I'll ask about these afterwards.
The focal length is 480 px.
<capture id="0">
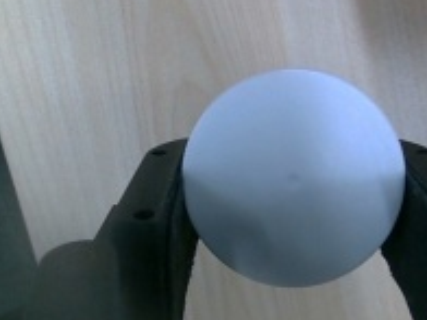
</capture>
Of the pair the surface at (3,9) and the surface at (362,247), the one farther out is the surface at (3,9).
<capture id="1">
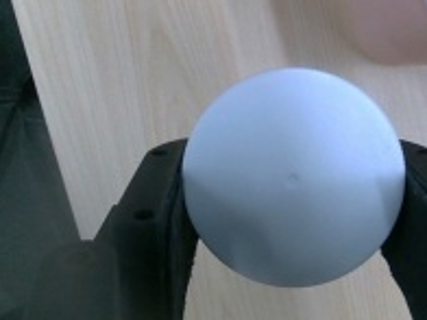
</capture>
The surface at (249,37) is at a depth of 0.242 m.
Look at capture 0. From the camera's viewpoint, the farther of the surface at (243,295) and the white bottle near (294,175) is the surface at (243,295).
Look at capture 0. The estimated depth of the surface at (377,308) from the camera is 0.170 m.
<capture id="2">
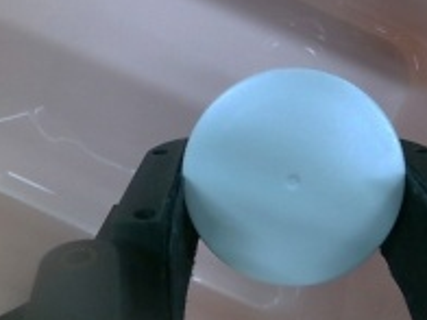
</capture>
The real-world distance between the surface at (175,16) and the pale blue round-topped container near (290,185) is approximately 0.149 m.
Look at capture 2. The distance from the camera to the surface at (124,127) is 0.228 m.
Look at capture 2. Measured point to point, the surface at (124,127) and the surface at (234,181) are 0.152 m apart.
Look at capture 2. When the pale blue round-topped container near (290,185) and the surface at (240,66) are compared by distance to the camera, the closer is the pale blue round-topped container near (290,185).
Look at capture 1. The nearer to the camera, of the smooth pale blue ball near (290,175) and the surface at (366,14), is the smooth pale blue ball near (290,175).
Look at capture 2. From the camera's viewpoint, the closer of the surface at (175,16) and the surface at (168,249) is the surface at (168,249).
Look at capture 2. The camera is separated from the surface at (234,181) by 0.085 m.
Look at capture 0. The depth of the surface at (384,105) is 0.157 m.
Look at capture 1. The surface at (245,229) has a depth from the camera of 0.085 m.
